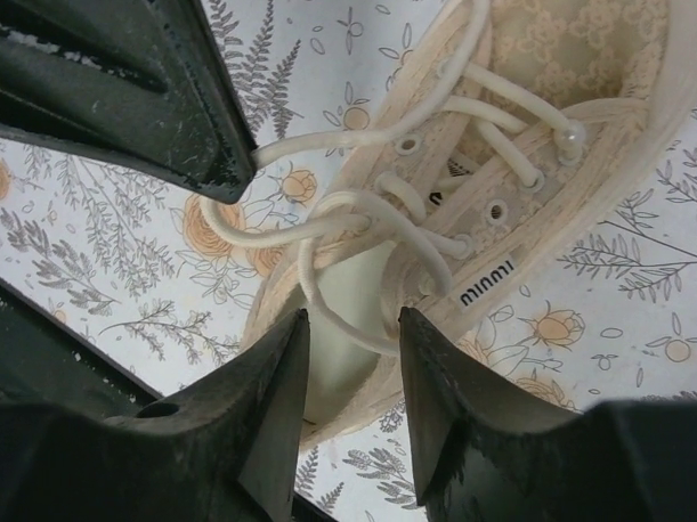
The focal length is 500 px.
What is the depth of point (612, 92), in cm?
16.8
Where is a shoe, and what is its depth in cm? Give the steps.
Pixel: (551, 80)
Edges: (396, 74), (557, 254)
Size in pixels = sqrt((557 - 396)^2 + (254 - 74)^2) = 241 px
Actual size: about 8.8 cm
Distance = focal length * actual size / size in pixels = 500 * 8.8 / 241 = 18.3 cm
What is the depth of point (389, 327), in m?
0.162
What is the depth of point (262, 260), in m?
0.265
